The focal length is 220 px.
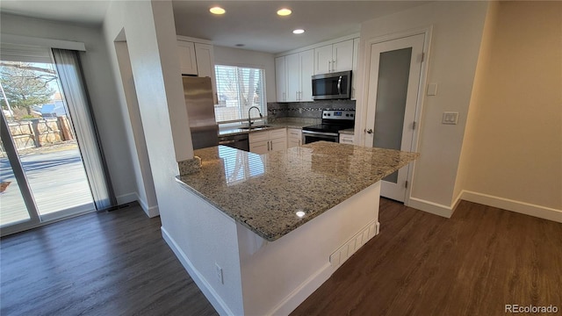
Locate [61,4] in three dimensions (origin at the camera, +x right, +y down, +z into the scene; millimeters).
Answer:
(-2072, -1449, 2072)

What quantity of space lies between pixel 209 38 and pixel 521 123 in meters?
4.07

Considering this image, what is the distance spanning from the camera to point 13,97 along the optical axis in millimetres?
2422

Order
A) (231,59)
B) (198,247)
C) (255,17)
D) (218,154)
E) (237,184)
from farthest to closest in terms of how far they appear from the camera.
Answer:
1. (231,59)
2. (255,17)
3. (218,154)
4. (198,247)
5. (237,184)

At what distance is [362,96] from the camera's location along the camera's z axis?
2.96 m

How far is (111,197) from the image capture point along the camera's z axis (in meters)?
3.05

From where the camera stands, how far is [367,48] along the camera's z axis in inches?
110

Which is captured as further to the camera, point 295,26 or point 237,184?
point 295,26

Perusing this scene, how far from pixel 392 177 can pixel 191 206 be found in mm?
2535

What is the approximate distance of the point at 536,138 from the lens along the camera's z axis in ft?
7.93

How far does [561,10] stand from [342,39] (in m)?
2.21

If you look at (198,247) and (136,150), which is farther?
(136,150)

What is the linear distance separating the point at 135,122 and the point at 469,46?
360 centimetres

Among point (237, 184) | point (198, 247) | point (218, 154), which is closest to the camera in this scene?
point (237, 184)

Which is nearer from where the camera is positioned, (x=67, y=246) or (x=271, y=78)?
(x=67, y=246)

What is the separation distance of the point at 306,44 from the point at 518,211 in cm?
372

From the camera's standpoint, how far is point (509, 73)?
8.05 feet

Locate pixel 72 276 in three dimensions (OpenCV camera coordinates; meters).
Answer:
(-1.78, 1.02, 1.87)

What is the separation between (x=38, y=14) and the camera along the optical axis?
2.28 metres

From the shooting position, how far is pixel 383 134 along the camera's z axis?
2.90m

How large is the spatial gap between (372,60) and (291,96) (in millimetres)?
1832

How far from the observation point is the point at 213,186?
1.27m

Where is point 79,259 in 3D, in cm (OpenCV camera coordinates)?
(-191, 96, 208)
